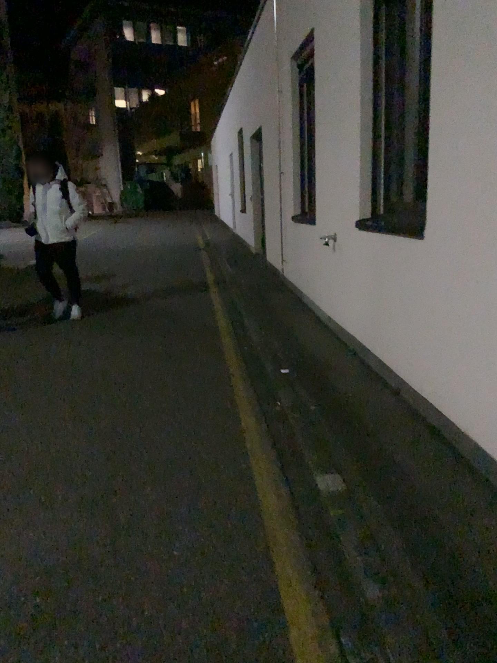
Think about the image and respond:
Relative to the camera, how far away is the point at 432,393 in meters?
2.94

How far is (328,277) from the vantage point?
191 inches

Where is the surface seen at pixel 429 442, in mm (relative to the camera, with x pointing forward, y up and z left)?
(2812, -606, -931)

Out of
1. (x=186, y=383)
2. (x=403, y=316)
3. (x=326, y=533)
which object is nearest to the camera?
(x=326, y=533)

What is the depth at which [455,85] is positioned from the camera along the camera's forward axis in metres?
2.46

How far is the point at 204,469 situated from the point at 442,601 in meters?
1.30

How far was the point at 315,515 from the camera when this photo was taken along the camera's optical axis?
2.35 metres

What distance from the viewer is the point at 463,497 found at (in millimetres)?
2340

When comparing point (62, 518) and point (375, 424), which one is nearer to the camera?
point (62, 518)

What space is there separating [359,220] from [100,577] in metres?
2.92

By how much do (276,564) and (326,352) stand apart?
2473 mm

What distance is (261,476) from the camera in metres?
2.65

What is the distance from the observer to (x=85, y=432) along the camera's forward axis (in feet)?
10.4

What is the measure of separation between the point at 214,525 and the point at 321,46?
12.7 feet

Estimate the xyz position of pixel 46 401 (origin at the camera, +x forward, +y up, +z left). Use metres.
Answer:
(3.62, -0.51, 1.32)

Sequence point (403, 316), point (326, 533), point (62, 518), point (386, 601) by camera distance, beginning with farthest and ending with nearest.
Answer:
point (403, 316) > point (62, 518) > point (326, 533) > point (386, 601)

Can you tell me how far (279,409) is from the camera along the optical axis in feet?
11.2

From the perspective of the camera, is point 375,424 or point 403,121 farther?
point 403,121

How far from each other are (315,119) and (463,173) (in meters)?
2.54

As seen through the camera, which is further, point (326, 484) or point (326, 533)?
point (326, 484)

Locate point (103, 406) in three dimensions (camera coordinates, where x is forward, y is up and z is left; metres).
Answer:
(3.54, -0.53, 0.92)

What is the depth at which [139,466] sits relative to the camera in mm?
2793

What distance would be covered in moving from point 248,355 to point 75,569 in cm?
258
